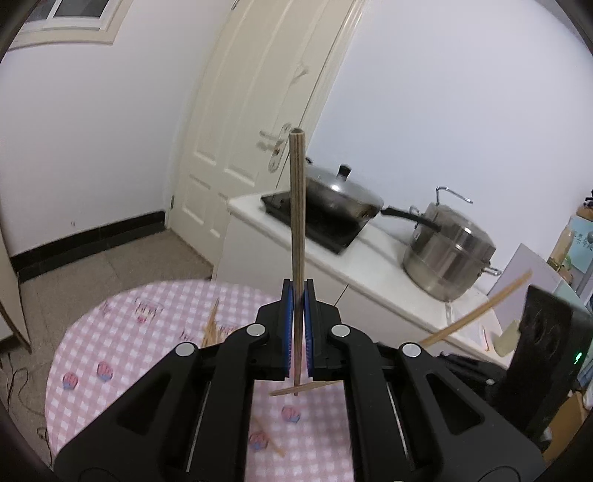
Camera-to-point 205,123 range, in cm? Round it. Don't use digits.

One hundred twenty-six centimetres

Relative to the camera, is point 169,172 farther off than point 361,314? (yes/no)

Yes

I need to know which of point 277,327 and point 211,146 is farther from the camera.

Point 211,146

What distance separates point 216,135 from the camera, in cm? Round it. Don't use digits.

One hundred twenty-four centimetres

